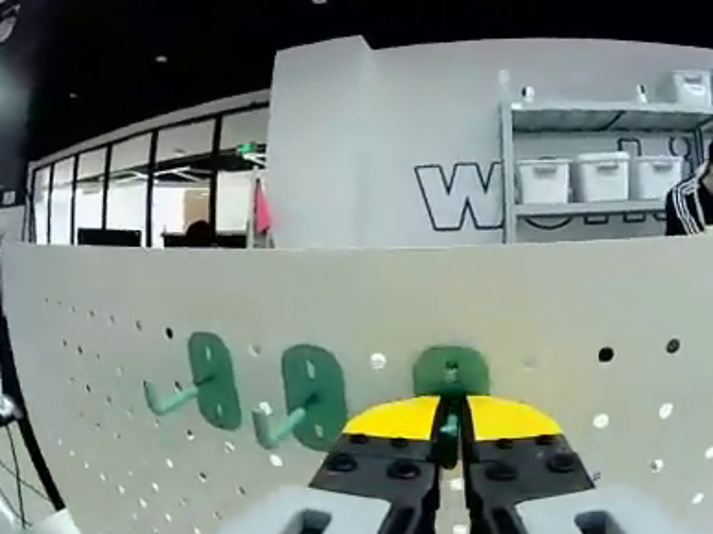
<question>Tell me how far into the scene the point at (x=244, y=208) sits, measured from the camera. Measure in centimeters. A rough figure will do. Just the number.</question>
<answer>355</answer>
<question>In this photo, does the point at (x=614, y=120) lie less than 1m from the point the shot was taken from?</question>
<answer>no</answer>
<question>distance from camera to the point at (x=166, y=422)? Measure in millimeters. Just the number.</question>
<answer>177</answer>
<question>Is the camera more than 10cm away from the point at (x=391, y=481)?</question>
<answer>no</answer>
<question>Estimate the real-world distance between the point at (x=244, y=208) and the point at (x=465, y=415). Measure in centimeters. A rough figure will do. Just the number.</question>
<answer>366</answer>
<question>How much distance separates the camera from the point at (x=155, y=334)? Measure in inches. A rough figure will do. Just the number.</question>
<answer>7</answer>
